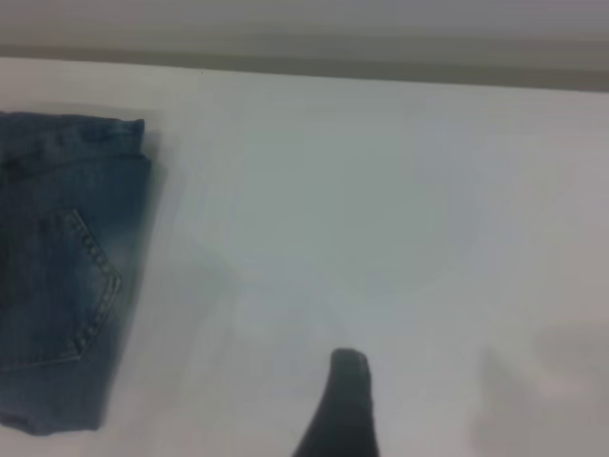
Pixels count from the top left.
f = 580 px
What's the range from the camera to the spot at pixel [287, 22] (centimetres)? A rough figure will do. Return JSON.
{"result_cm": 50}
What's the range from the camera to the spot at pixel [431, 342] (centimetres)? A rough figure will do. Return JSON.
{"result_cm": 42}
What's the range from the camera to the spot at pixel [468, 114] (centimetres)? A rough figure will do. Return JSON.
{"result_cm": 46}
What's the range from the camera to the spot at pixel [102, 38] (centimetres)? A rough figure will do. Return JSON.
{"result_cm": 58}
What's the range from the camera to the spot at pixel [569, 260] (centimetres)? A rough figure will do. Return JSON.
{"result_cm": 41}
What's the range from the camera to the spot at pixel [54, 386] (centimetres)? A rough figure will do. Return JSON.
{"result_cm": 45}
